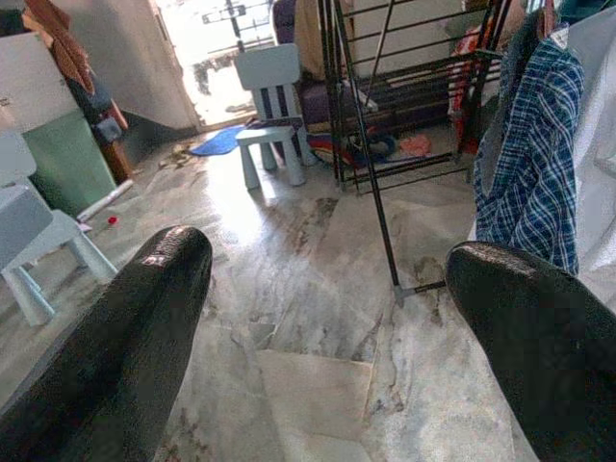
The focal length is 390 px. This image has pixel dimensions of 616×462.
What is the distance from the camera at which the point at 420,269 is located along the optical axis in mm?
1298

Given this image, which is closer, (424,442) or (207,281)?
(207,281)

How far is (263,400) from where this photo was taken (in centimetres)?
99.5

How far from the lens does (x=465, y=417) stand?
86.2 cm

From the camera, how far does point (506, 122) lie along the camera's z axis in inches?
23.50

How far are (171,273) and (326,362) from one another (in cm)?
104.0

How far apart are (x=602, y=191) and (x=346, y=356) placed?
70.2 cm

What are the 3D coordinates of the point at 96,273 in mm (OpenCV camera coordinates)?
(-855, 170, 1555)

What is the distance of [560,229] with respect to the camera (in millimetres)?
462

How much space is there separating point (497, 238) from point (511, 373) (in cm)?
59.5

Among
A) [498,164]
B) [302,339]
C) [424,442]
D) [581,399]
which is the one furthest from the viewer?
[302,339]

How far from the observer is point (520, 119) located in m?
0.51

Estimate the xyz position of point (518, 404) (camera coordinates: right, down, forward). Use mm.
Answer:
(41, 34, 77)

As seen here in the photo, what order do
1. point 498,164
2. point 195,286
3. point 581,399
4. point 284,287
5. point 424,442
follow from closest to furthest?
point 581,399
point 195,286
point 498,164
point 424,442
point 284,287

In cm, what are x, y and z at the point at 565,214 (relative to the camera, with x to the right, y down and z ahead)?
(29.6, -2.0, 45.0)

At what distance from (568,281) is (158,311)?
73 millimetres

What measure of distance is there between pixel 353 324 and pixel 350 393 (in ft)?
0.73

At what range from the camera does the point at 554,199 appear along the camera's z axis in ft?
1.49

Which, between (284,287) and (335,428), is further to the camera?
(284,287)

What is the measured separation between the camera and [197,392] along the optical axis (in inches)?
41.45

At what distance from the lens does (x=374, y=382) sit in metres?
0.98

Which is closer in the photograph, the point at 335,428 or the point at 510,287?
the point at 510,287
